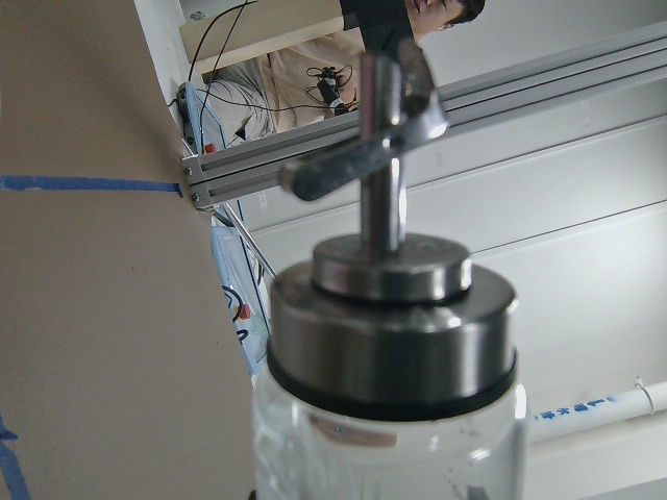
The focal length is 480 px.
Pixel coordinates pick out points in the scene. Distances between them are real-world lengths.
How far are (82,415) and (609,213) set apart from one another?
2739 millimetres

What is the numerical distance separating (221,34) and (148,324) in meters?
0.972

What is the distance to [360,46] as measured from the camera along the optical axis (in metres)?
1.639

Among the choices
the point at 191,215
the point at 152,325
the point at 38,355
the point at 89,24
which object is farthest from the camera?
the point at 191,215

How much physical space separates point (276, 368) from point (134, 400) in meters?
0.194

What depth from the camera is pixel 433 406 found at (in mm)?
194

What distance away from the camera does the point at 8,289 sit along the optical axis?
265 mm

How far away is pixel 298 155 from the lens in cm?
57.7

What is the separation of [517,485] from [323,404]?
0.147 metres

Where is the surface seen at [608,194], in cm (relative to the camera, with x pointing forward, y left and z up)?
(249.8, -141.8, 28.1)

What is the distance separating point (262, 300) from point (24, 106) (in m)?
0.841

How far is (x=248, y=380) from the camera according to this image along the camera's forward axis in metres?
0.627

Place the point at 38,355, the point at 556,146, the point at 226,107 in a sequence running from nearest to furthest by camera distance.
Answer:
the point at 38,355 < the point at 226,107 < the point at 556,146

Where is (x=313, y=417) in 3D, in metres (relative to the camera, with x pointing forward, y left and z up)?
(0.203, 0.009, -0.071)

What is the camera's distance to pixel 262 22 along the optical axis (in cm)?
117.3

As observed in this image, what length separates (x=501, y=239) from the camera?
8.295ft

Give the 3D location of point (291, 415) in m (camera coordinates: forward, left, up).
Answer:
(0.210, 0.019, -0.073)

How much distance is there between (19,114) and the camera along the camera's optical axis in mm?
314

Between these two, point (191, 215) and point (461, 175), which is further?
point (461, 175)

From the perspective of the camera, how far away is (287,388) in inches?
8.33

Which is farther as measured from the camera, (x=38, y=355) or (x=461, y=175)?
(x=461, y=175)

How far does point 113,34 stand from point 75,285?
308mm
